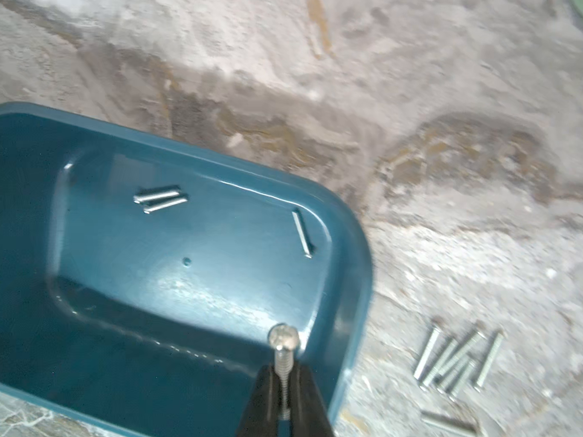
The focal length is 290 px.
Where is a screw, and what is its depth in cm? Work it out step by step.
Location: (435, 326)
Edges: (417, 379), (437, 324)
Size in the image = √((437 - 417)² + (379 - 324)²) = 59 px
Physical size ≈ 4.3 cm
Distance from the camera = focal length × physical size / size in the image = 290 × 4.3 / 59 = 21.1 cm
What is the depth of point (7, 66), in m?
0.219
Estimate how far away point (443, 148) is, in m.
0.198
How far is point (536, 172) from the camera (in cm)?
19.4
